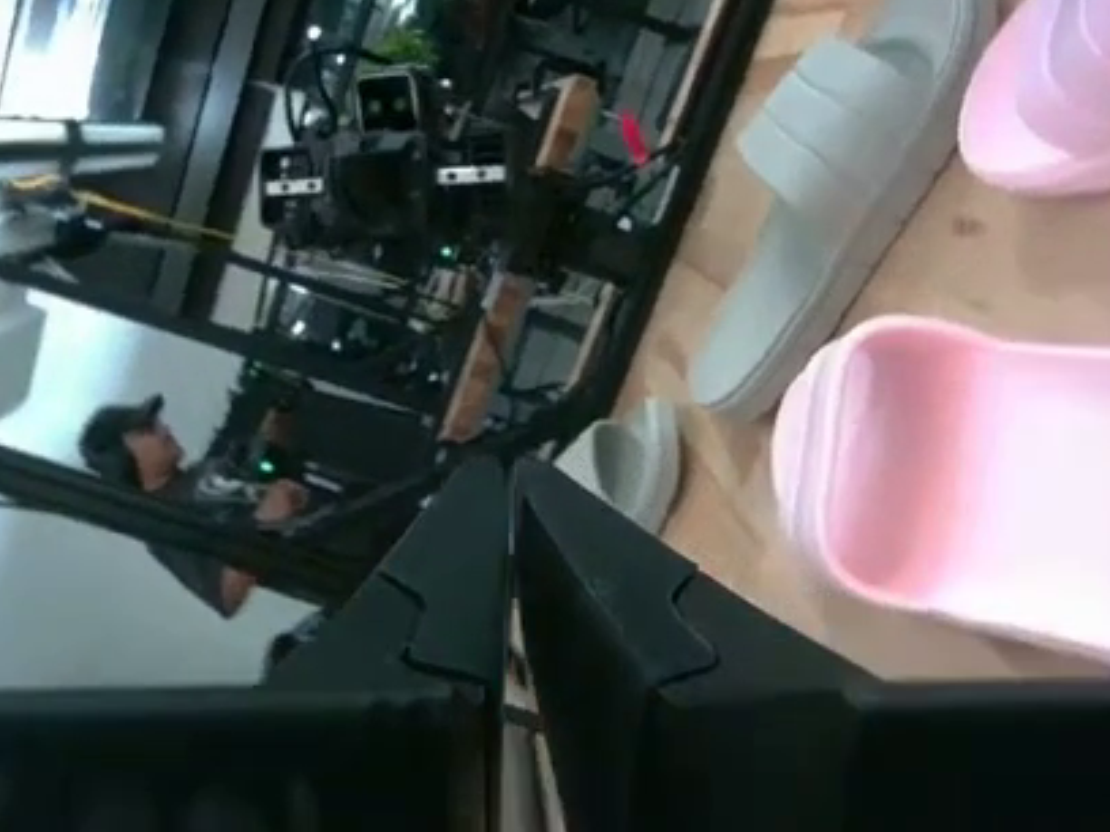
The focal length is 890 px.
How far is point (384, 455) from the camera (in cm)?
211.9
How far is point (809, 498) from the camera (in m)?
0.30
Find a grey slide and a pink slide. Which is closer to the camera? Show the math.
Grey slide: at (850, 134), depth ≈ 39.4 cm
Pink slide: at (1043, 493), depth ≈ 28.0 cm
Depths: 28.0 < 39.4
Closer to the camera: pink slide
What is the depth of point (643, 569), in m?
0.07
